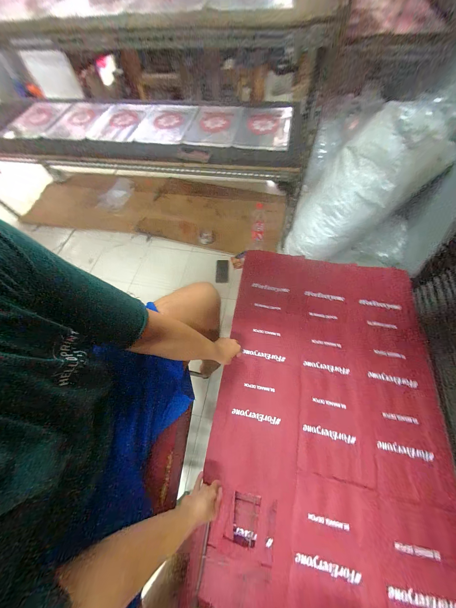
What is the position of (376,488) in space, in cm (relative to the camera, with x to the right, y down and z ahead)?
(39.0, 48.6, 50.9)

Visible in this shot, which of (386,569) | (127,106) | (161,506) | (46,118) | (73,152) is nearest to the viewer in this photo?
(161,506)

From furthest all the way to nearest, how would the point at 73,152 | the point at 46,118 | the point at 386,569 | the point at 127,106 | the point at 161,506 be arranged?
the point at 46,118
the point at 127,106
the point at 73,152
the point at 386,569
the point at 161,506

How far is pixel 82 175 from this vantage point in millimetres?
1424

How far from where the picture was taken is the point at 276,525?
504 millimetres

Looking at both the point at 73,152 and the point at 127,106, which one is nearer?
the point at 73,152

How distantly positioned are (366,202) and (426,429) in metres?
0.828

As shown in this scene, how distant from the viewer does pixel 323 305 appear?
0.734m

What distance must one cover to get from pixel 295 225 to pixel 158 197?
0.949 m

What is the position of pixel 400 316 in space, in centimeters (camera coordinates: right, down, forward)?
(63.8, 4.7, 71.8)

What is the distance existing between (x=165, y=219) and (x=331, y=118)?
1169mm

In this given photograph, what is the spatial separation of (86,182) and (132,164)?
0.830 m

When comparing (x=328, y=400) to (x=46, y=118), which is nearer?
(x=328, y=400)

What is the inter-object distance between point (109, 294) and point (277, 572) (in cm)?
74.8

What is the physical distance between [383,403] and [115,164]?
4.753 ft

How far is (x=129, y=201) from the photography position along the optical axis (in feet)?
4.509

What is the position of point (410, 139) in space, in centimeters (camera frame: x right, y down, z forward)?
(65.4, -59.1, 69.5)

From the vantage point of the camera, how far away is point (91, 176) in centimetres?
142.8

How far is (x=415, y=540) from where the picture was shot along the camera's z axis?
47.3 cm

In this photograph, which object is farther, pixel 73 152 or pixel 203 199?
pixel 203 199

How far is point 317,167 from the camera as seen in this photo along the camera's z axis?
1182mm

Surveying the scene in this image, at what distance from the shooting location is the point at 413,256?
1050 millimetres

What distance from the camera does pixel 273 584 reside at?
459mm
